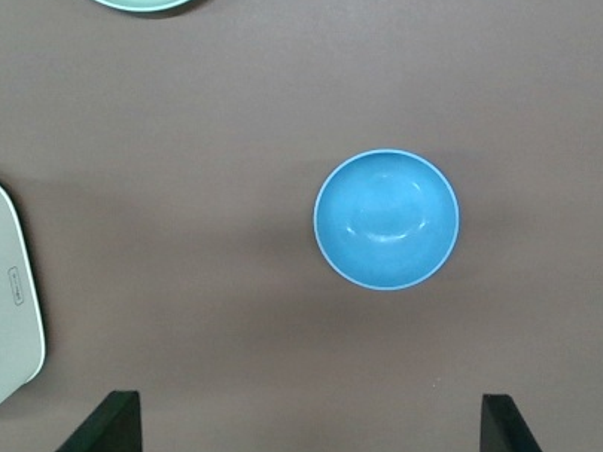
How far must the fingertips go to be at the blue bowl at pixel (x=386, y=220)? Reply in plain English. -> Straight-line range from the fingertips to the blue bowl at pixel (x=386, y=220): 41.2 centimetres.
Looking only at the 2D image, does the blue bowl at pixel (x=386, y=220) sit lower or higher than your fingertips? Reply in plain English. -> The blue bowl at pixel (x=386, y=220) is higher in the 2D image.
